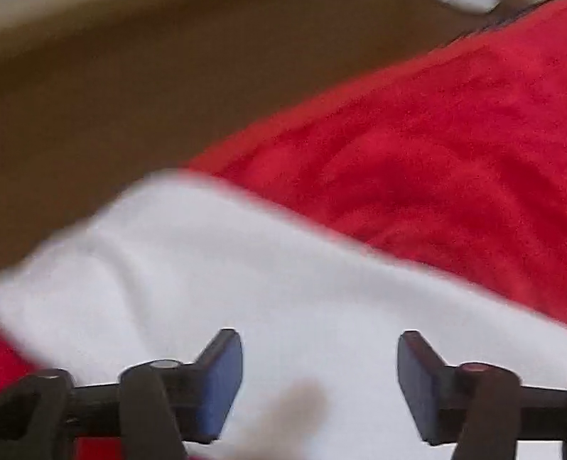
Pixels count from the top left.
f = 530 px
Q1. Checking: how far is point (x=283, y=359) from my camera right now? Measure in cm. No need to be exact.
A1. 19

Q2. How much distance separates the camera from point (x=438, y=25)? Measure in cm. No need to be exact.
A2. 149

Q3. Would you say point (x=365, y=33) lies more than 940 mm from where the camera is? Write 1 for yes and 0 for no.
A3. 1

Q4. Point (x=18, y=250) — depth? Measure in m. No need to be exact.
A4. 0.77

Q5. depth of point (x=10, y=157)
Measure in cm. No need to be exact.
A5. 87

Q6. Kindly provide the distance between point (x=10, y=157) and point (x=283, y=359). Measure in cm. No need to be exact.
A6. 85

